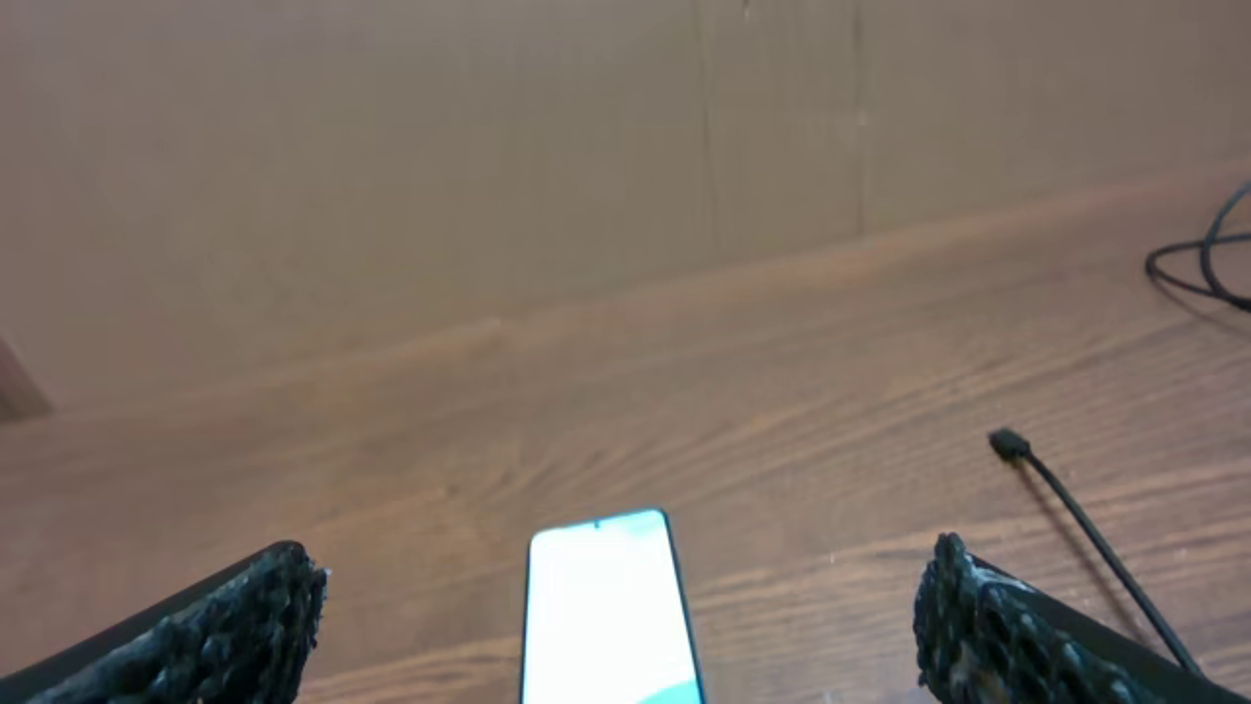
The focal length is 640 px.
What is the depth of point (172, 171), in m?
0.531
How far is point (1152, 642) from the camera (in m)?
0.241
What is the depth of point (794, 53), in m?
0.559
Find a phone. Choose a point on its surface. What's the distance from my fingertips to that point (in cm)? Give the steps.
Where the fingertips would meet: pixel (620, 578), depth ≈ 9.5 cm
Phone: pixel (610, 642), depth ≈ 27.4 cm
Forward = object depth - fingertip depth = 27.4 - 9.5 = 17.9 cm
Right of the fingertips ≈ -0.6 cm
Down from the fingertips ≈ 9.2 cm
Distance = √(forward² + right² + down²) = √(17.9² + (-0.6)² + 9.2²) = 20.1 cm
